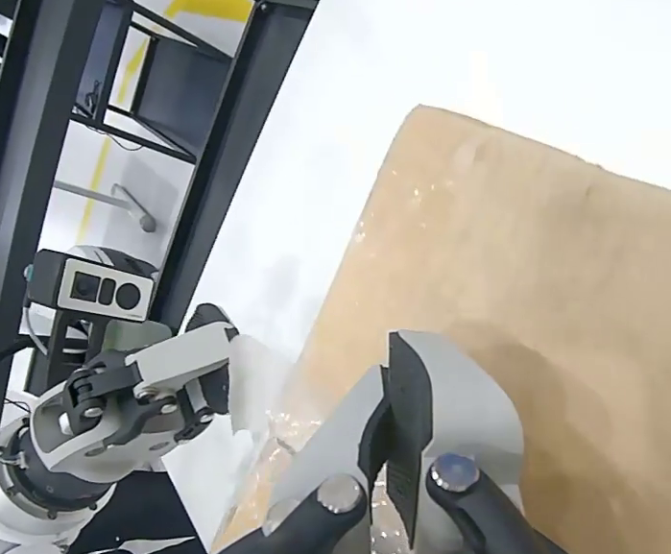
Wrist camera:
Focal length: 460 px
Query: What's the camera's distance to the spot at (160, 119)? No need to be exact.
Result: 64 inches
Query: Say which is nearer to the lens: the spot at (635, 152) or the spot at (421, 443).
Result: The spot at (421, 443)
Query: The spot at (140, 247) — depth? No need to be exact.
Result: 72 inches
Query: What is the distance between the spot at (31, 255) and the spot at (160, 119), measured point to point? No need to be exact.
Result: 46 inches
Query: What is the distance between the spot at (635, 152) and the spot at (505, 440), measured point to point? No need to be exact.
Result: 9 inches
